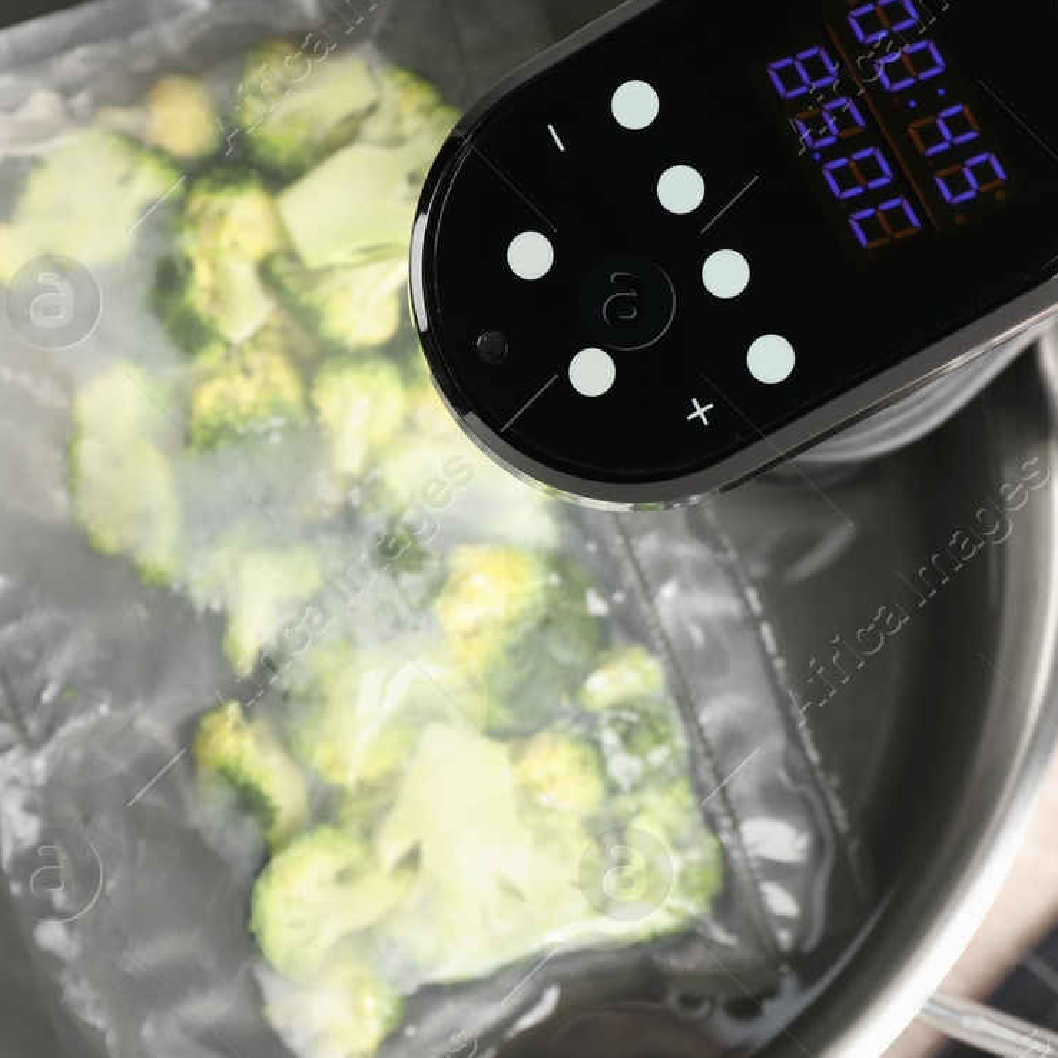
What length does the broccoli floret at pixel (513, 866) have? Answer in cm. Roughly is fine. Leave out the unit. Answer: 7
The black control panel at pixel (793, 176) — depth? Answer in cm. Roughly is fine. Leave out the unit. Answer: 29
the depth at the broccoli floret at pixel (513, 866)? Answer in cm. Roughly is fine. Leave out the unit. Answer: 37
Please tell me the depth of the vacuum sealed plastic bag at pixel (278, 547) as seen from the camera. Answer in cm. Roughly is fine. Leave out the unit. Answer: 37
